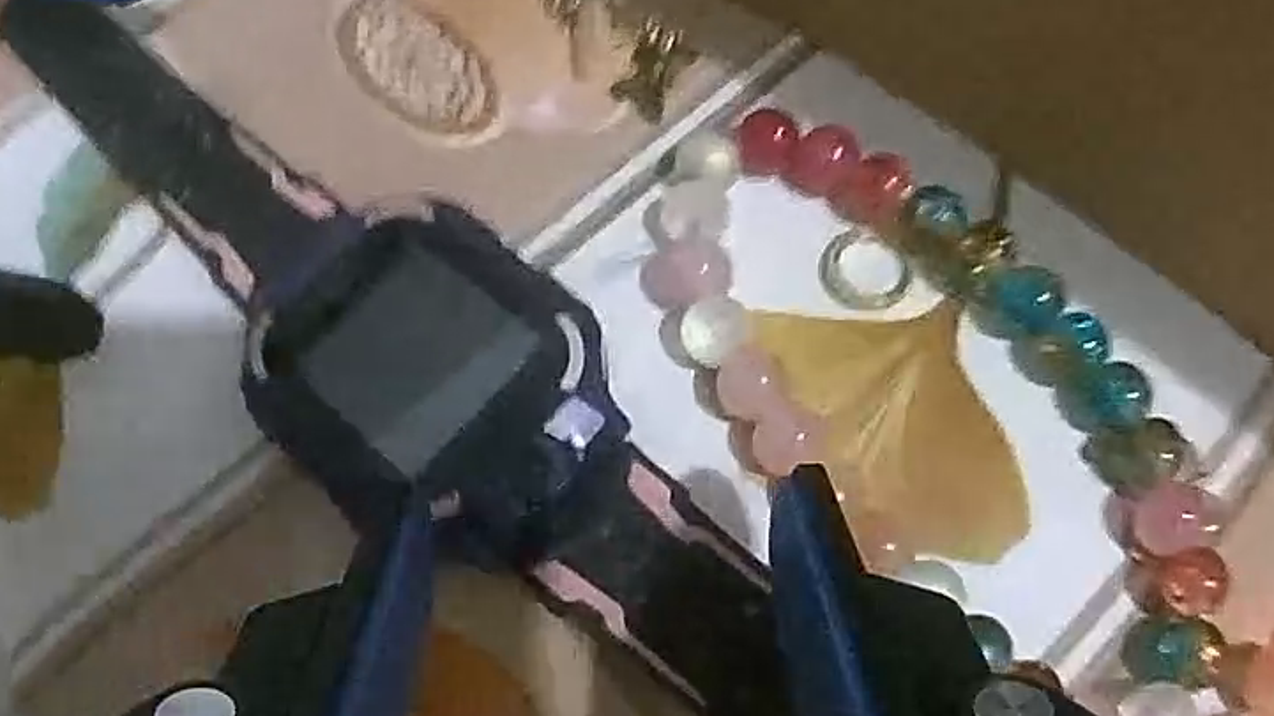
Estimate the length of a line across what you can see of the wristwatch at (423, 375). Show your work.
Real span ≈ 4.5 cm
Opposite edges: (329, 494), (519, 255)
Apparent span = √((519 − 329)² + (494 − 255)²) = 305 px
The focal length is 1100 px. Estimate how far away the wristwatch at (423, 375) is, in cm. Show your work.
Depth = focal length × real span ÷ apparent span = 1100 × 4.5 ÷ 305 = 16.2 cm
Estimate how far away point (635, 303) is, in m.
0.163
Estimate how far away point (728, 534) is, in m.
0.147
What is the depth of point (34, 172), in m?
0.194
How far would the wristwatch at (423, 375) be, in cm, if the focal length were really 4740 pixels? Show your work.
Depth = focal length × real span ÷ apparent span = 4740 × 4.5 ÷ 305 = 69.9 cm
